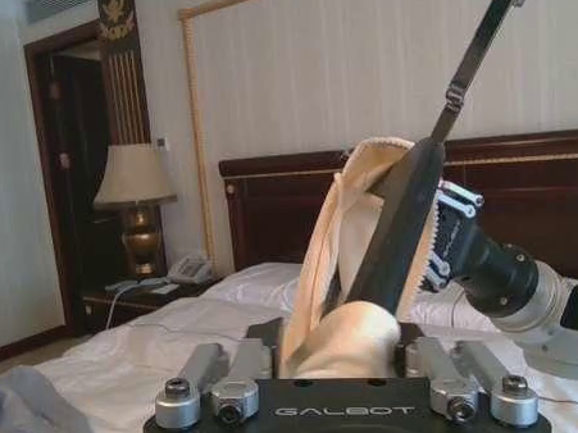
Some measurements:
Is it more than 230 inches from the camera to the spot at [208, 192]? No
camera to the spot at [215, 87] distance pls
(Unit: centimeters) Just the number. 263.7
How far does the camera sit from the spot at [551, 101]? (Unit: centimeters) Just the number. 180.5
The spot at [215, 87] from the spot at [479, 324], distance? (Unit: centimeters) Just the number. 178.7
